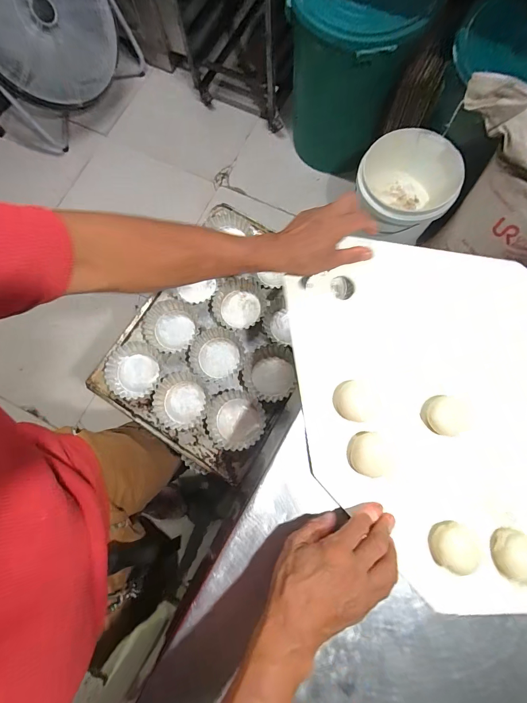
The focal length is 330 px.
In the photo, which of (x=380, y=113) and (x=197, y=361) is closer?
(x=197, y=361)

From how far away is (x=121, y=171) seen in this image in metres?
1.57

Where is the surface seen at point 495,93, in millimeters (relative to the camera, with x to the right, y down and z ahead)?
(555, -616, 780)

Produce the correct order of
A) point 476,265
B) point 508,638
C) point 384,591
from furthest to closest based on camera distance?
point 476,265, point 508,638, point 384,591

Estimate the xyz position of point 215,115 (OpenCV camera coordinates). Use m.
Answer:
(-0.221, -1.087, 1.501)

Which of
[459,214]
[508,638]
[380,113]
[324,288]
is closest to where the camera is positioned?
[508,638]

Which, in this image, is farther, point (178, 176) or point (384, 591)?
point (178, 176)

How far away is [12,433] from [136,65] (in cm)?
195.6

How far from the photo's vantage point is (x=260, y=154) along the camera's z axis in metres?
1.48

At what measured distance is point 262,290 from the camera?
61.7cm

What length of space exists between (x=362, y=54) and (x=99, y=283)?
1.15m

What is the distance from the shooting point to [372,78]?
1.05 m

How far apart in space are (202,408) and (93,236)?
1.195ft

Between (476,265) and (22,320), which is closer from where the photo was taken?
(476,265)

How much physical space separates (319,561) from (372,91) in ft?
4.47

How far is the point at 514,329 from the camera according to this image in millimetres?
452

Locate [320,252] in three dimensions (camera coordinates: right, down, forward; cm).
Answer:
(7.2, -12.6, 41.4)

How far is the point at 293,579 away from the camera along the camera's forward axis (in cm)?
31.6

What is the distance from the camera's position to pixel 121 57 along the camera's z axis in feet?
5.01

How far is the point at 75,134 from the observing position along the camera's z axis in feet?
4.99

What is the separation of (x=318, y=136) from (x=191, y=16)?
2.532 feet

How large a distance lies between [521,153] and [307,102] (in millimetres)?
848

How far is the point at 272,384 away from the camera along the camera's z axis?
1.907 ft
